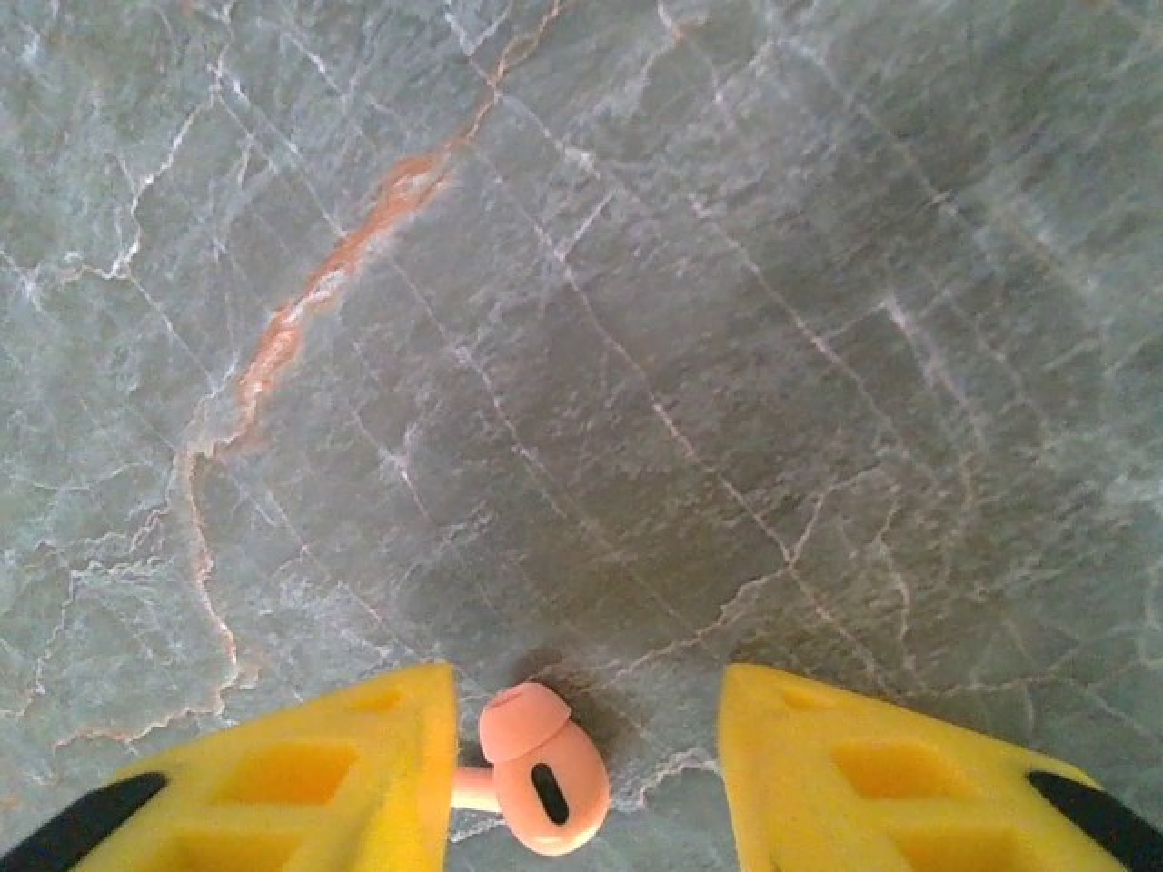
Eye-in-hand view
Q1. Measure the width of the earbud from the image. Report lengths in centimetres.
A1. 2 cm

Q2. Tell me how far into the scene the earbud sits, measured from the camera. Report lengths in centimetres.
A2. 10 cm

